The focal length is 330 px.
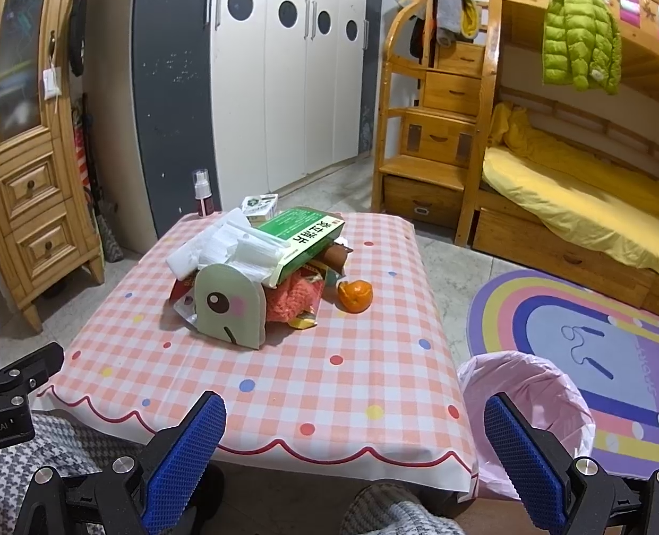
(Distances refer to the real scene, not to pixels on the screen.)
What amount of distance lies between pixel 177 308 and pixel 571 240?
1.413 meters

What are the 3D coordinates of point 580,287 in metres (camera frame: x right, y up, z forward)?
(1.122, -0.057, 1.157)

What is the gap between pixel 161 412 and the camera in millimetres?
249

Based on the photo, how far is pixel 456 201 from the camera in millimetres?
1447

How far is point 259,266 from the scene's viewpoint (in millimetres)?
304

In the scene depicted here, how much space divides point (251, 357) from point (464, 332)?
0.813m

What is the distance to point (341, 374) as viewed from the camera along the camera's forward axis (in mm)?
293

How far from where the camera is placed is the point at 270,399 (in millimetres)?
269

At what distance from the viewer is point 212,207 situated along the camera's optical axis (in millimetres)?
630

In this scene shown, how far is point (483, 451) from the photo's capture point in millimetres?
496

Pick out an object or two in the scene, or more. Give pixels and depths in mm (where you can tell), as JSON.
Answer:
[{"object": "orange peel", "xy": [355, 296], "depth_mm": 367}, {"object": "bunk bed", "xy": [589, 184]}, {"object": "green box", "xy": [305, 232], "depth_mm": 364}, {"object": "pink bag", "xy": [530, 397], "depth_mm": 487}, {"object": "cartoon eye", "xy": [216, 301], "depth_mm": 312}, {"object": "rainbow rug", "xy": [615, 370], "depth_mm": 747}]

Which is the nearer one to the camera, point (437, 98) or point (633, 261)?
point (633, 261)

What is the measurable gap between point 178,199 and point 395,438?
1330mm

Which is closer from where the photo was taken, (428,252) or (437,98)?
(428,252)

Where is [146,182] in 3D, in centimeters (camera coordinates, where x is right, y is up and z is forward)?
(-71.3, 34.6, 110.8)

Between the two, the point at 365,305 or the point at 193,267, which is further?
the point at 365,305

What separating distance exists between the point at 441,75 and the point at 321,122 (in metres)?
0.841

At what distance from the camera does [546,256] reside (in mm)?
1211
